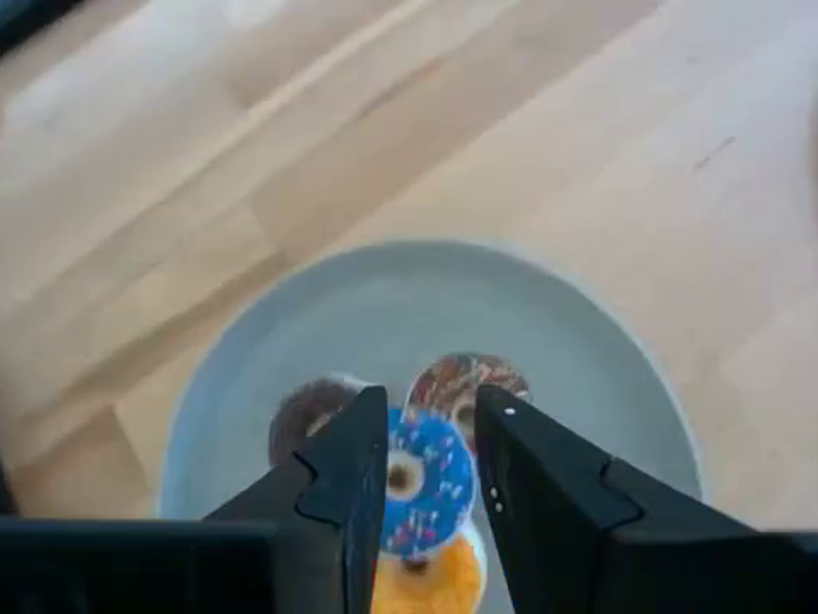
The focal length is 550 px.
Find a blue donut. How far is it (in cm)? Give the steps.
Pixel: (428, 502)
Opposite edges: (426, 553), (435, 415)
Size in pixels = sqrt((435 - 426)**2 + (553 - 415)**2) = 138 px
True size ~ 4.4 cm
Distance = focal length * true size / size in pixels = 550 * 4.4 / 138 = 17.5 cm
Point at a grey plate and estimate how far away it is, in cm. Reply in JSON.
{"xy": [404, 301], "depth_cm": 23.5}
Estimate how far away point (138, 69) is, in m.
0.309
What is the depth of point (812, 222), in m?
0.228
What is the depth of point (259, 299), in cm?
23.3
